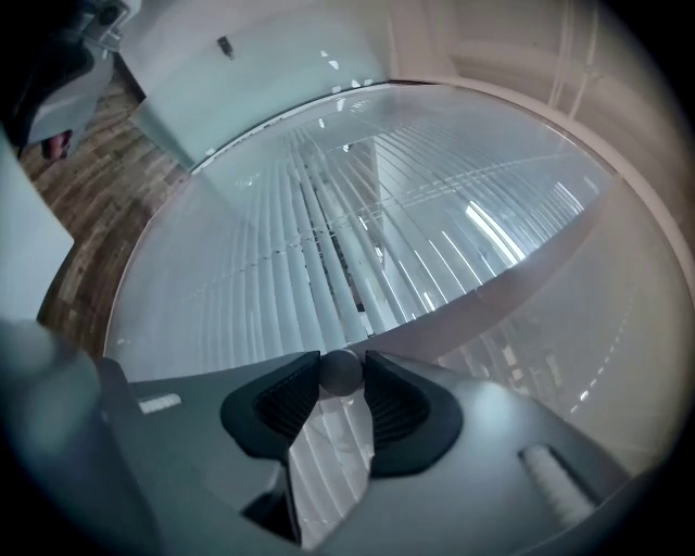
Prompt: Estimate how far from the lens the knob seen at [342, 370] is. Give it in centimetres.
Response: 9.8 centimetres

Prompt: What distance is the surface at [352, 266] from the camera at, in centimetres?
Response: 16.4 centimetres

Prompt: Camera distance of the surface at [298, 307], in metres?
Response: 0.156 metres

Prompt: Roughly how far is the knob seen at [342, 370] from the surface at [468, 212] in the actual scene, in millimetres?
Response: 209 millimetres

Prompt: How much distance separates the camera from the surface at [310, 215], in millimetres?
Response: 224 millimetres

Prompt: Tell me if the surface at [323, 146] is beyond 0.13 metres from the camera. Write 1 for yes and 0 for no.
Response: 1

